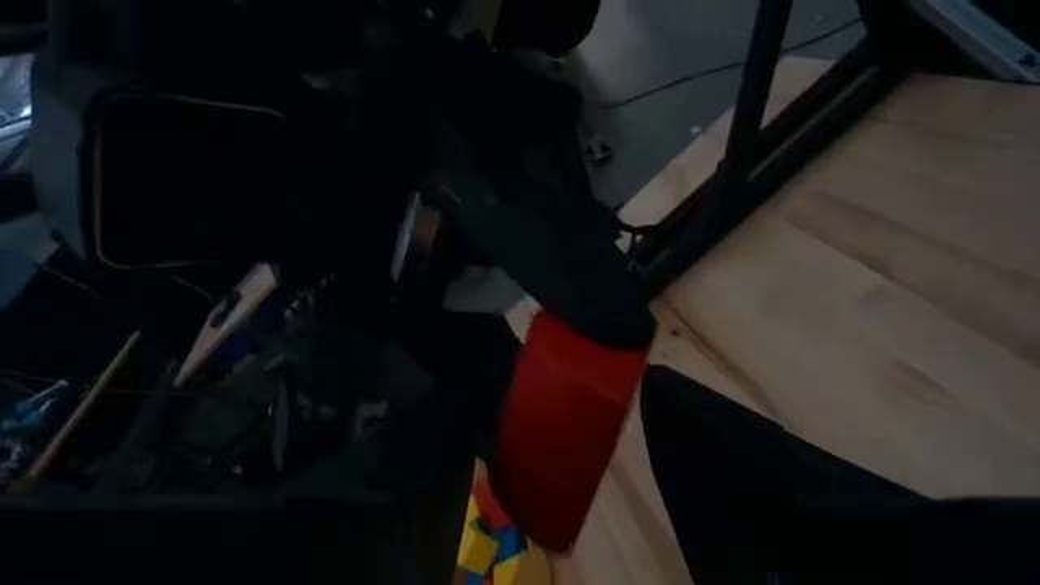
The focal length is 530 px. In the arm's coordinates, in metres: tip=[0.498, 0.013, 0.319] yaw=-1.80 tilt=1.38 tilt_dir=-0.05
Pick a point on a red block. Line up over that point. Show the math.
Red block: pixel (559, 424)
Spot straight below the gripper: below the image
Gap right in the image ≈ 0.008 m
Gap up in the image ≈ -0.025 m, after correcting for the viewing angle (in raw pixels, the point is above the landing spot)
Image right, in the arm's axes = (cos(yaw), sin(yaw)) = (cos(-1.80), sin(-1.80)) = (-0.227, -0.974)
Image up, in the arm's axes = (-sin(yaw), cos(yaw)) = (0.974, -0.227)
Move = gap right × image right + gap up × image up = 0.008 × (-0.227, -0.974) + (-0.025) × (0.974, -0.227) = (-0.026, -0.002) m
New position = tip + move = (0.498, 0.013) + (-0.026, -0.002) = (0.472, 0.011) m
Distance to move = √((-0.026)² + (-0.002)²) = 0.026 m
Lined up before moving (within 0.02 m)? 0.026 ≥ 0.02, so no
